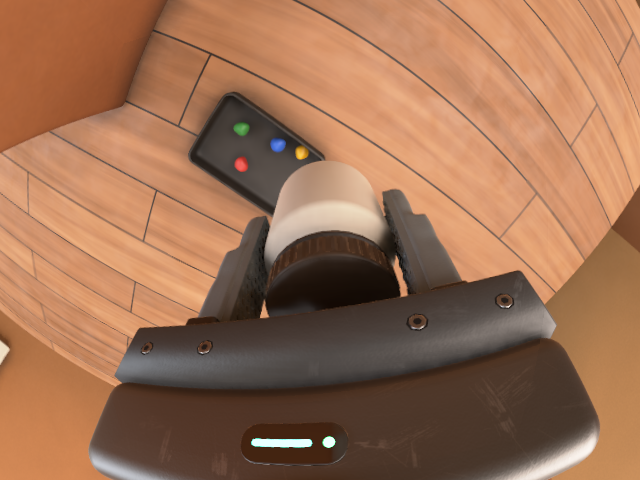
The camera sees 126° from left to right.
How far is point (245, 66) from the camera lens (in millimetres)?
256

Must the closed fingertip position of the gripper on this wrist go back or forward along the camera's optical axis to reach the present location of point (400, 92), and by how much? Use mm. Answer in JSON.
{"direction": "forward", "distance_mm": 120}

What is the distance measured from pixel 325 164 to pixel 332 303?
82mm

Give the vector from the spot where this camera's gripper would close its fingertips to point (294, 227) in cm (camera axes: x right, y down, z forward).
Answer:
(-1.4, 0.6, -3.9)

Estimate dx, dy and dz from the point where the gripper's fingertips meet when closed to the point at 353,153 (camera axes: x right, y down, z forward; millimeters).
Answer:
(33, -84, 157)

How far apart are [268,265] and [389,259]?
0.169 feet

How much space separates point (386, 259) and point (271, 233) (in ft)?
0.16

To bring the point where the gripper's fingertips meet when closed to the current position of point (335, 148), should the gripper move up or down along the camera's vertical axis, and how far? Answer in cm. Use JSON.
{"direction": "up", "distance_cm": 8.9}

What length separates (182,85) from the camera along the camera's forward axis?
26.1 centimetres

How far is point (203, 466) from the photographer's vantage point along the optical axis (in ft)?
0.12

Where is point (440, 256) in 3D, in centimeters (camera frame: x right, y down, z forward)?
(4.0, 0.5, 9.1)

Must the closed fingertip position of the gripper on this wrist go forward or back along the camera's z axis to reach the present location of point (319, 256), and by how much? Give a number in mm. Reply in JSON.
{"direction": "back", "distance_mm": 60}

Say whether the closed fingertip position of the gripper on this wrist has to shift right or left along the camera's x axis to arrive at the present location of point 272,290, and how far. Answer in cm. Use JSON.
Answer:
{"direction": "left", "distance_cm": 2.0}

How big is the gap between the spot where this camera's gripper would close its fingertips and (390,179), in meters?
0.20

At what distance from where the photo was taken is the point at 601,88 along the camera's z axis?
237 millimetres

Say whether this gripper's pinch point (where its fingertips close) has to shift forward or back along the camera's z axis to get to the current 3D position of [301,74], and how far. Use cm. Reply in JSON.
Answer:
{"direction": "forward", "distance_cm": 11.1}

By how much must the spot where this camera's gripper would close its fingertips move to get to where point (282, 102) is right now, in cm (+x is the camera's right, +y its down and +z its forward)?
(-4.3, -13.2, 12.6)

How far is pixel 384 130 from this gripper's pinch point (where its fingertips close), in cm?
19.1

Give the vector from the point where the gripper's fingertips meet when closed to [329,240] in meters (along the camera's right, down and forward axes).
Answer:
(0.000, 0.011, -0.053)

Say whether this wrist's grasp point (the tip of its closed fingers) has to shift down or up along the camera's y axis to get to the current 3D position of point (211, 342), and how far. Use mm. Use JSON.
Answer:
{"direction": "down", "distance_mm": 36}
